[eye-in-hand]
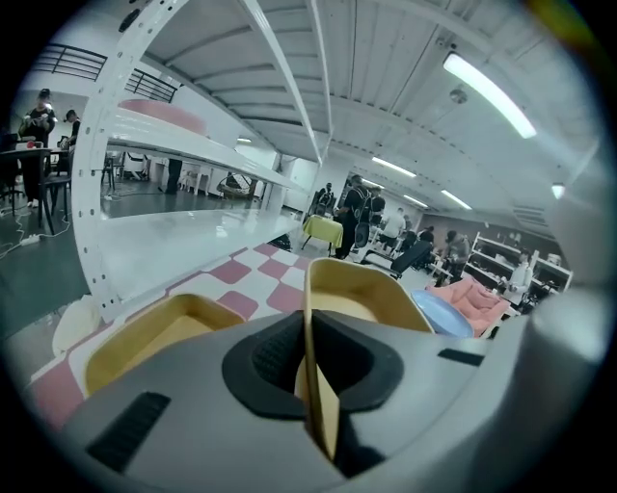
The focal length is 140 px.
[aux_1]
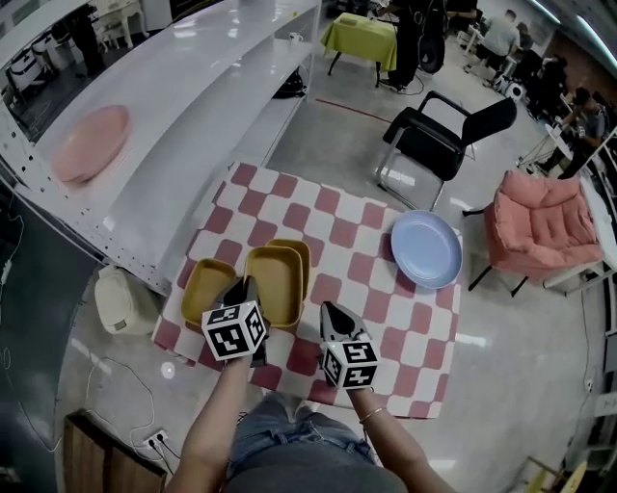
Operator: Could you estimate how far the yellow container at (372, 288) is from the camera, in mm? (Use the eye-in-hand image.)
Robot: Approximately 166mm.
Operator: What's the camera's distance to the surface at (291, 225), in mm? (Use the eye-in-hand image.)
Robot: Approximately 1578mm.
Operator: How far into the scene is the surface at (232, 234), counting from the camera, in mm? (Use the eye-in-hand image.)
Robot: Approximately 754mm.
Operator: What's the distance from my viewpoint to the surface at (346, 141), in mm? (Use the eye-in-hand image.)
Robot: Approximately 3610mm.
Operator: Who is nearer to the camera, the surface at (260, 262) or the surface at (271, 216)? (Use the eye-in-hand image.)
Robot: The surface at (260, 262).
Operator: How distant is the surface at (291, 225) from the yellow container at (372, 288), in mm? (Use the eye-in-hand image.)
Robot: Approximately 1453mm.
